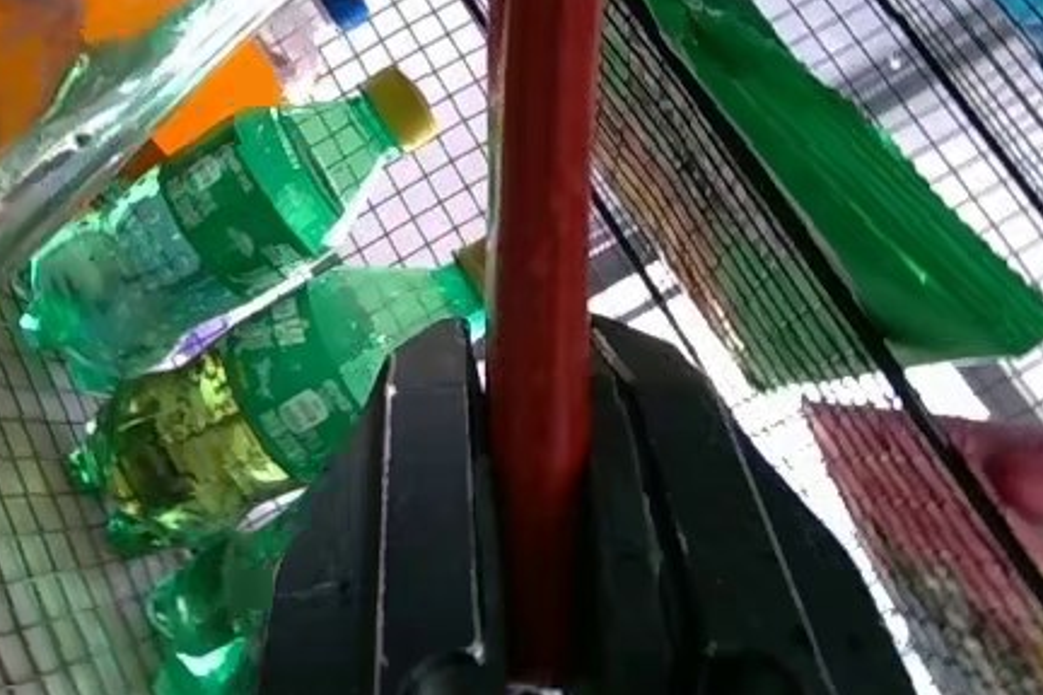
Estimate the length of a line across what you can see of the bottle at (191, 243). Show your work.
Real size ≈ 16.0 cm
Endpoints: (32, 343), (423, 99)
Apparent size = √((423 − 32)² + (343 − 99)²) = 461 px
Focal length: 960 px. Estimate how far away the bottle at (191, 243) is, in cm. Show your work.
Depth = focal length × real size ÷ apparent size = 960 × 16.0 ÷ 461 = 33.3 cm
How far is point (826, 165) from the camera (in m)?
0.163
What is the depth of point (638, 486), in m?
0.070
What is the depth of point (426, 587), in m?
0.061
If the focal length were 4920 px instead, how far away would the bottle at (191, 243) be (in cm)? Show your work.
Depth = focal length × real size ÷ apparent size = 4920 × 16.0 ÷ 461 = 170.8 cm
